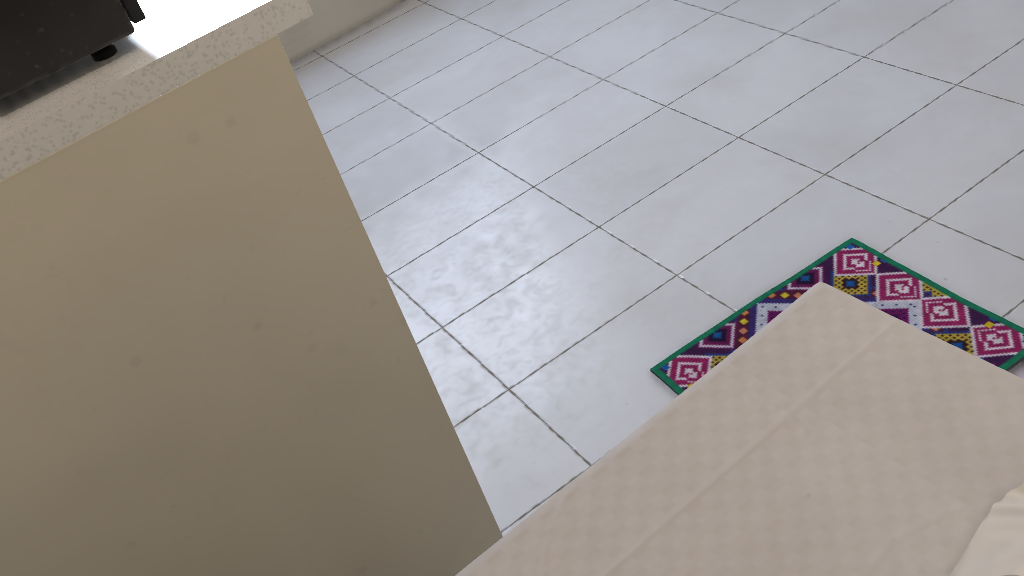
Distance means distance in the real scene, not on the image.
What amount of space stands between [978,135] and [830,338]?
1553 millimetres

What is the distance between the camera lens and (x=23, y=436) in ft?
3.008

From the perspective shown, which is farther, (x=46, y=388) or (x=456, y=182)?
(x=456, y=182)

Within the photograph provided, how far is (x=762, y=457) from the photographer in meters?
0.556

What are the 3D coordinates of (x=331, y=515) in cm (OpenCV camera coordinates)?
(-22.1, 27.9, 118.6)

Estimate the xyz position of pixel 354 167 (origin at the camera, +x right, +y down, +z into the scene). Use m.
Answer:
(-0.410, -0.313, 2.519)

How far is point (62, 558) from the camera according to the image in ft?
3.255

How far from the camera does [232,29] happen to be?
0.882m

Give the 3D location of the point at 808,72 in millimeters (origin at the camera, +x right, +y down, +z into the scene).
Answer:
(700, -509, 2287)

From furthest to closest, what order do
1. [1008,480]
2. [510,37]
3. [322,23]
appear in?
[322,23] → [510,37] → [1008,480]

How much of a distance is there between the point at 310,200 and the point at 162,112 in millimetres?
178

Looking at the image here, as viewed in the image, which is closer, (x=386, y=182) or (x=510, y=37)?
(x=386, y=182)

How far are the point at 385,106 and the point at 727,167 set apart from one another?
1084 mm

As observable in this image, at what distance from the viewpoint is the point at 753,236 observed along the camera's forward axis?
188.5 cm

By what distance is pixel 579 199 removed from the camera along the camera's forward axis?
7.013ft

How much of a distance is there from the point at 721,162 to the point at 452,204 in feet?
2.031

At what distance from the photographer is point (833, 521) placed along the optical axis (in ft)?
1.682

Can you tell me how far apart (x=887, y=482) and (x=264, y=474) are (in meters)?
0.762

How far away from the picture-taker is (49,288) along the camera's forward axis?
87.7cm

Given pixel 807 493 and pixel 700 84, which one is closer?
pixel 807 493

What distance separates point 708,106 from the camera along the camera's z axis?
90.13 inches

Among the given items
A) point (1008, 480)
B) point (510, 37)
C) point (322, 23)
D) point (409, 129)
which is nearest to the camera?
point (1008, 480)

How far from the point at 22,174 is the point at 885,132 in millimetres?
1714
